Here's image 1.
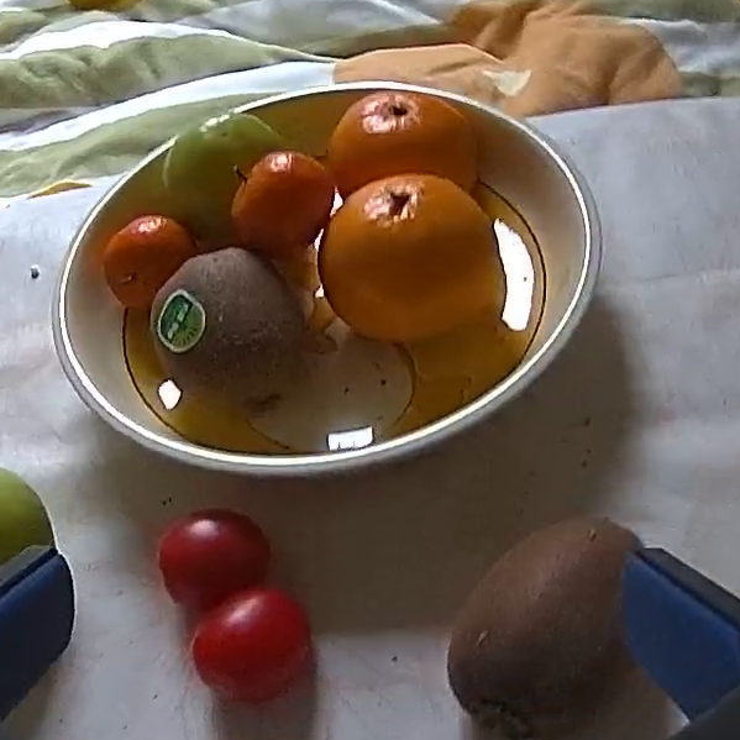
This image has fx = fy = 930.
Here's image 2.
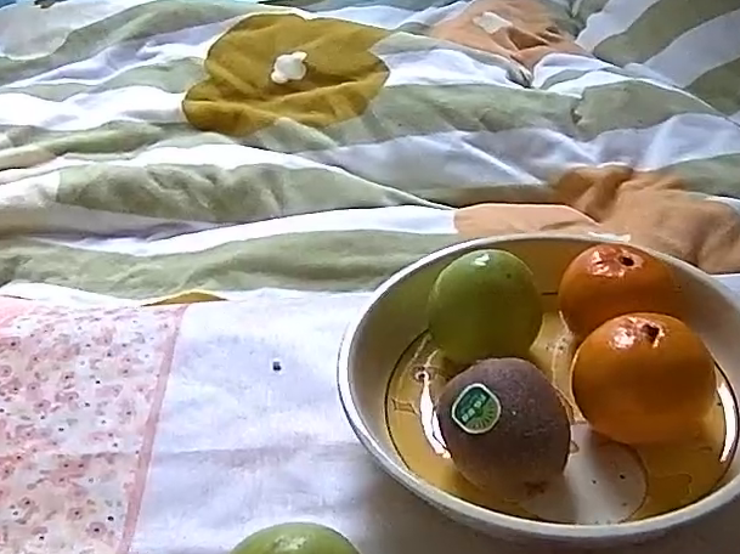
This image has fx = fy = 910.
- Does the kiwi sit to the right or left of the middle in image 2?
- Right.
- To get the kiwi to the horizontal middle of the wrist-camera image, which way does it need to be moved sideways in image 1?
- Left.
